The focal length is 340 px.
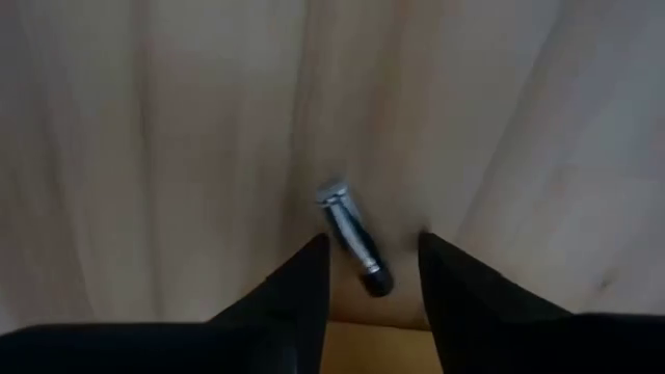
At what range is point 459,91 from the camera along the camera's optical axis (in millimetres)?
84

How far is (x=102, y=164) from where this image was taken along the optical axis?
0.291ft

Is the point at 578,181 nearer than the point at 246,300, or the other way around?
the point at 246,300

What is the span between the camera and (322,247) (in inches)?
3.57

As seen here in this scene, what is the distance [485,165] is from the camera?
96 millimetres

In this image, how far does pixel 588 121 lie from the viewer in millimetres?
91

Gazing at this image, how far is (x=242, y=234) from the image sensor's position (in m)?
0.10

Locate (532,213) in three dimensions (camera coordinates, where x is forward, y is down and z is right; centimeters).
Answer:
(10.6, 0.8, 6.2)

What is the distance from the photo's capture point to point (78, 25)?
7.2cm

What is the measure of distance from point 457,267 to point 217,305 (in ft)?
0.28

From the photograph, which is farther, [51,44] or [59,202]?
[59,202]

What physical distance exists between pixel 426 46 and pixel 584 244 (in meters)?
0.09

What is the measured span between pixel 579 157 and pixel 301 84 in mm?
81

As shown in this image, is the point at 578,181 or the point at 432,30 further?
the point at 578,181

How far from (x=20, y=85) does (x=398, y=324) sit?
0.440 ft

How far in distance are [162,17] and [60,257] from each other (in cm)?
8.2

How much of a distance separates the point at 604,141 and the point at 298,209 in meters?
0.09

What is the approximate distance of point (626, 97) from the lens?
88 mm

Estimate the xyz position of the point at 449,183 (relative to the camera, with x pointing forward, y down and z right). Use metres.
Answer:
(0.098, -0.002, 0.033)

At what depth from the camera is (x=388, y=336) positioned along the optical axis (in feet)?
0.43

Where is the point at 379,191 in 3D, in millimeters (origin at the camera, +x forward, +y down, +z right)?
(98, 1, 13)
